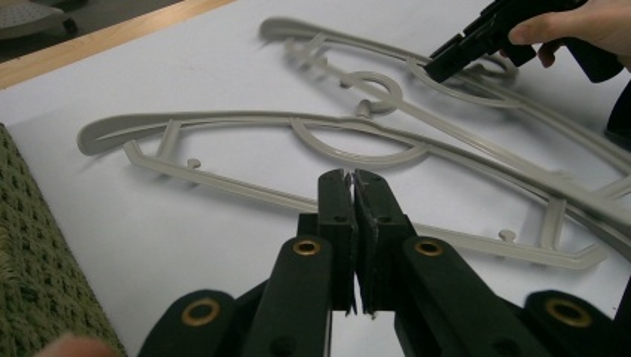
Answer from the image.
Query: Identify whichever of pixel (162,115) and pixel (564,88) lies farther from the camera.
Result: pixel (564,88)
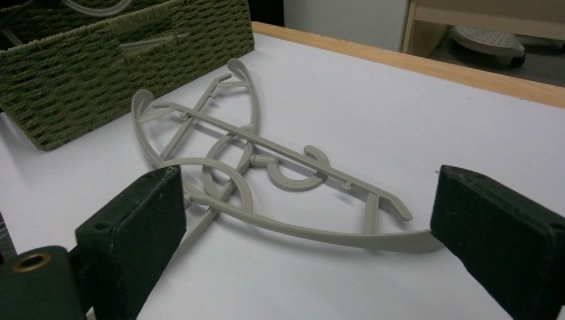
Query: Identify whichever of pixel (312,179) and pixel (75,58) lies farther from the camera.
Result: pixel (75,58)
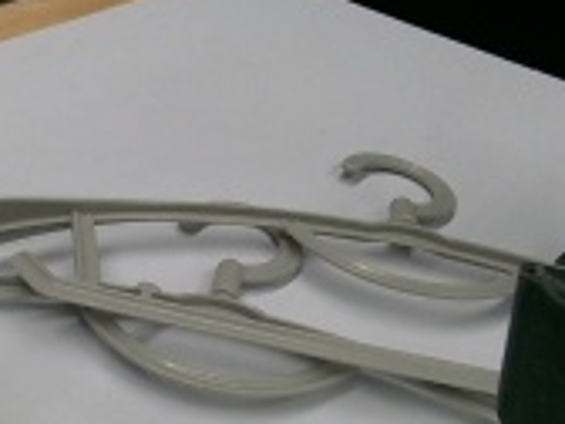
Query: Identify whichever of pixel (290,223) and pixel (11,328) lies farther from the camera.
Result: pixel (290,223)
